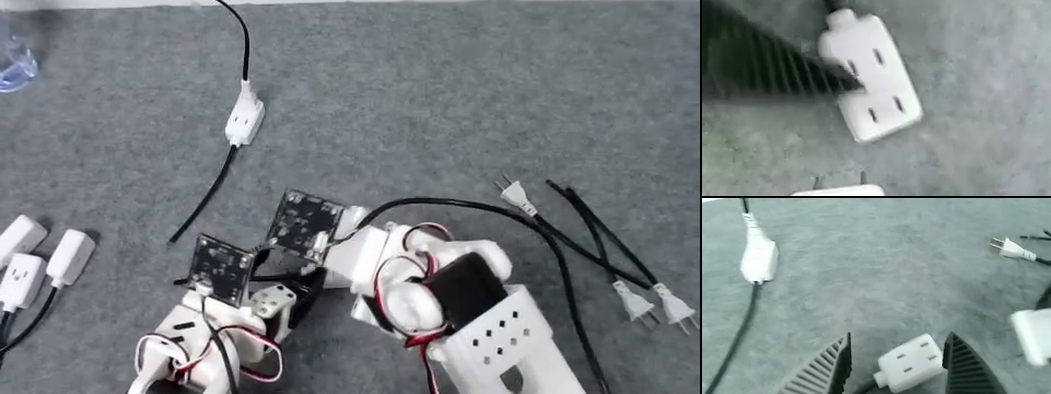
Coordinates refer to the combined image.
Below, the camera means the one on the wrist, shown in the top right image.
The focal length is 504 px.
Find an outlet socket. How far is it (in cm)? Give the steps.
Position in the image: (868, 89)
Endpoints: (840, 10), (891, 133)
Size in pixels = √((891 − 840)² + (133 − 10)²) = 133 px
Actual size ≈ 5.8 cm
Depth = focal length × actual size ÷ size in pixels = 504 × 5.8 ÷ 133 = 22.0 cm
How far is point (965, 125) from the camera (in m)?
0.253
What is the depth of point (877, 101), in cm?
21.8
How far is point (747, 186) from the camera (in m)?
0.233
